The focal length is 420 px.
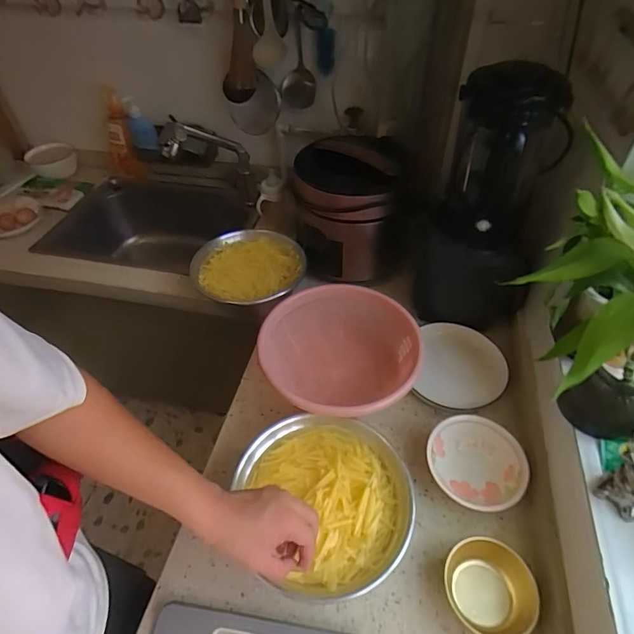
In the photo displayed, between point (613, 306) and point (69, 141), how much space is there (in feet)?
4.85

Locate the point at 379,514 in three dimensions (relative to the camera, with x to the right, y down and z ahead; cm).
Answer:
(8.7, 27.5, 58.6)

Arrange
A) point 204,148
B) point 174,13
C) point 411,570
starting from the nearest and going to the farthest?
point 411,570 → point 174,13 → point 204,148

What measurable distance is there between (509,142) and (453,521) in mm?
563

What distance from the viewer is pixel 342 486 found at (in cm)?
60.3

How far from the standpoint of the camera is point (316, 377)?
32.86 inches

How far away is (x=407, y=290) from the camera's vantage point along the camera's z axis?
95.9cm

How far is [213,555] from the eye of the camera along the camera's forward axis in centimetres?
61.1

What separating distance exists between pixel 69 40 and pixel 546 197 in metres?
1.19

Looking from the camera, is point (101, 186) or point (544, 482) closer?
point (544, 482)

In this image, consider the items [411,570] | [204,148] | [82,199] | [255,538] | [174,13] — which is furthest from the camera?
[82,199]

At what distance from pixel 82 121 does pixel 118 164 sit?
14.2 centimetres

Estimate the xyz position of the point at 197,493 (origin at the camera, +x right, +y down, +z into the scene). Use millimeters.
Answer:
(-129, 191, 453)

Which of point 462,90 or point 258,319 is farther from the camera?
point 258,319

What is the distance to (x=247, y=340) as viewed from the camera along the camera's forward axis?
1034 mm

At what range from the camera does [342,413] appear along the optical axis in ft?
2.15

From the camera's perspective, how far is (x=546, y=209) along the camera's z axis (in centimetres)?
71.6

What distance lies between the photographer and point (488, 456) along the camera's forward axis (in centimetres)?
68.6

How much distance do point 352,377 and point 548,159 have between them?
50.5cm

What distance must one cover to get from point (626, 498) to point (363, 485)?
1.048 ft

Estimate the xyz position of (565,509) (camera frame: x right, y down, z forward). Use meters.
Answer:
(0.342, 0.265, 0.579)

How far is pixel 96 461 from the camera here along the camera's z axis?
1.397 ft

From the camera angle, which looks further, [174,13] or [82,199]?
[82,199]
